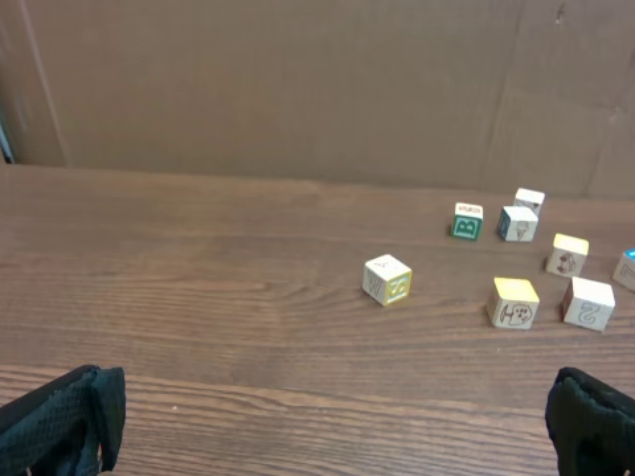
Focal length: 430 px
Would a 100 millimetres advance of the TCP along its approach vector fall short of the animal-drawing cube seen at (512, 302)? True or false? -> True.
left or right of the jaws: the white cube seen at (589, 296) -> Confirmed: right.
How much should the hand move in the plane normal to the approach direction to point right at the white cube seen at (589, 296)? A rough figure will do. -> You'd move 223 millimetres right and 126 millimetres down.
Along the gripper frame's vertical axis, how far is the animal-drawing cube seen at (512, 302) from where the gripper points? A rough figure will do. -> The gripper should go 127 millimetres down.
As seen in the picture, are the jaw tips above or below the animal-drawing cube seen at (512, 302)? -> In the picture, the jaw tips are below the animal-drawing cube seen at (512, 302).
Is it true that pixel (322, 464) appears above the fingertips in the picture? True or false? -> False.
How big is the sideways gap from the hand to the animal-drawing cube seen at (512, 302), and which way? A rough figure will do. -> About 157 millimetres right, I think.
